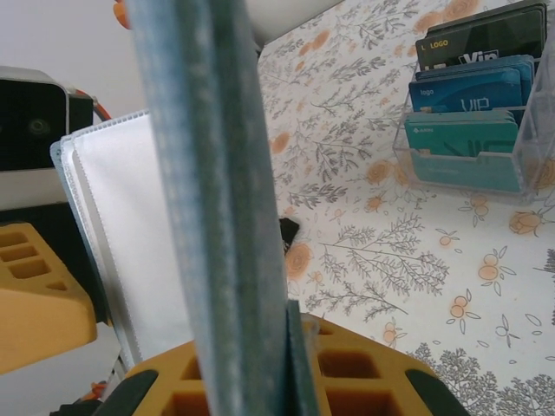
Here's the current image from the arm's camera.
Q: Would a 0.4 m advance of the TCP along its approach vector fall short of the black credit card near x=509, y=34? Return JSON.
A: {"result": false}
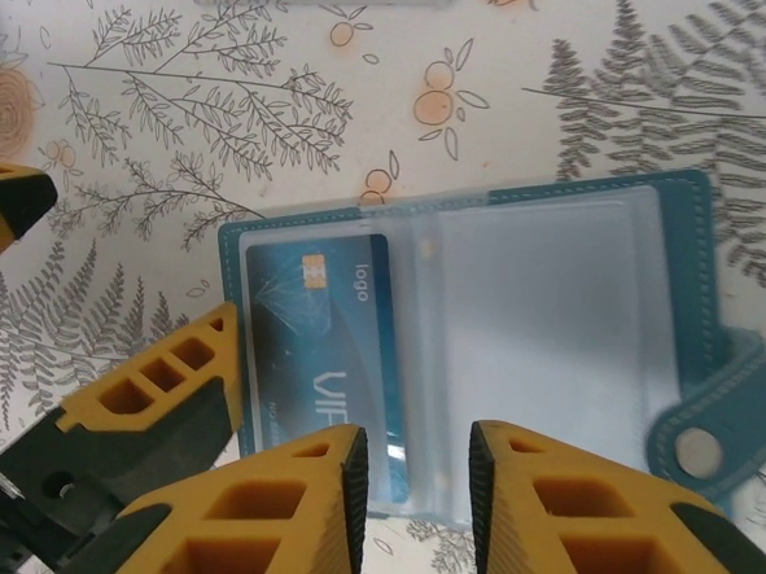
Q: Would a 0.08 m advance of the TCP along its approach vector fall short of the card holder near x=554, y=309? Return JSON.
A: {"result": false}
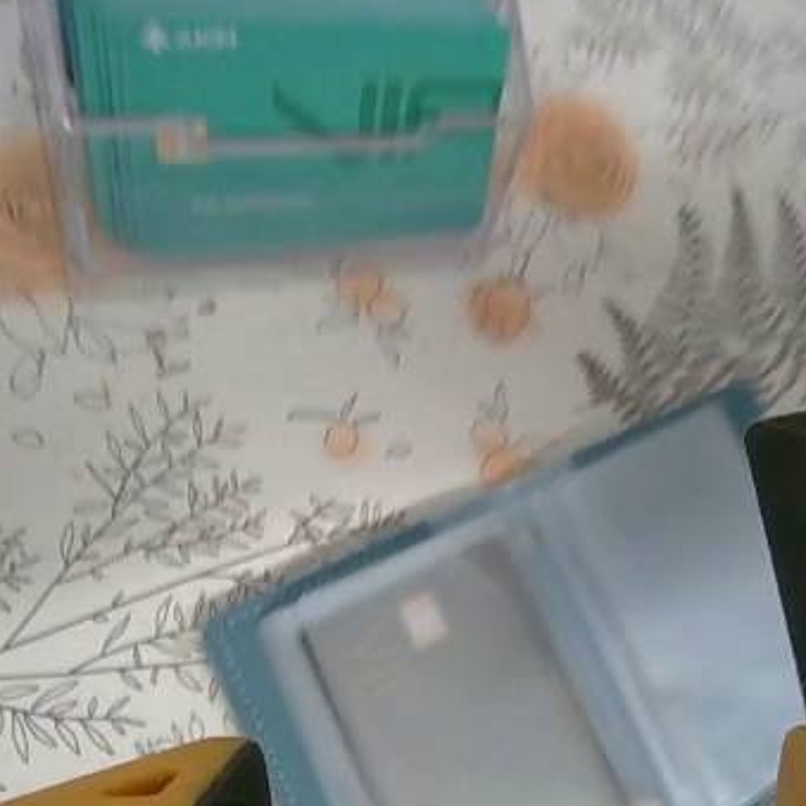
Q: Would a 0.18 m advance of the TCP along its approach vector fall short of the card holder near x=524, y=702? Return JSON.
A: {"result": false}
